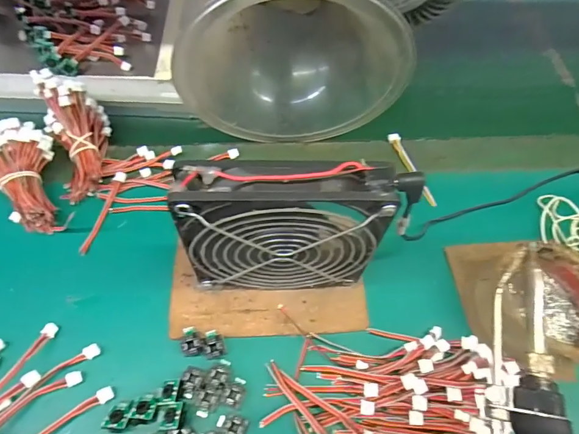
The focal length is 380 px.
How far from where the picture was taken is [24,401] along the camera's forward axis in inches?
9.47

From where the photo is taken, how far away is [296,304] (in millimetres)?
287

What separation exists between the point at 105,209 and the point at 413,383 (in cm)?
26.8

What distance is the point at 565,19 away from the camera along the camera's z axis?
0.924 m

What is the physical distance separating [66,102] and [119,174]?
0.243 ft

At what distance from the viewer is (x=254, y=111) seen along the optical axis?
345 mm

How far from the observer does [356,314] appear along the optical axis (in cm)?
28.6

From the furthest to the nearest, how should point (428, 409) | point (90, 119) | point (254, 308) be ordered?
point (90, 119) → point (254, 308) → point (428, 409)

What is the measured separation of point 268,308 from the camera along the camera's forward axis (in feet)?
0.935

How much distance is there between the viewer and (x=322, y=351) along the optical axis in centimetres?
27.0

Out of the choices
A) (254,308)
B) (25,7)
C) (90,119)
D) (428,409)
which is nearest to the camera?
(428,409)

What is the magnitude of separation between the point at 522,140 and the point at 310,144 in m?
0.222

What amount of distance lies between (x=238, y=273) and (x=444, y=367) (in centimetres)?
15.1

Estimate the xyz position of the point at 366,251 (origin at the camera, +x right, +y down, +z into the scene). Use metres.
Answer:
(0.049, 0.022, 0.242)

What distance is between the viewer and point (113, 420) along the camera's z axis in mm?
234

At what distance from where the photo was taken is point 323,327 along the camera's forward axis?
0.280m

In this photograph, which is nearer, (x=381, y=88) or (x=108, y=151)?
(x=381, y=88)

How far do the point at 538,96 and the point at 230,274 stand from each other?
415 millimetres

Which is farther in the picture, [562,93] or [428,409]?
[562,93]

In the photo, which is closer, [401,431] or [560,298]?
[401,431]

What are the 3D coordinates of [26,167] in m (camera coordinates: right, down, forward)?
(-0.211, -0.039, 0.309)

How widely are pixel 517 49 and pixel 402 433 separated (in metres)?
0.447

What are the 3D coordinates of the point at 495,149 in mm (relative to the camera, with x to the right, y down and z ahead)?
(209, -69, 391)
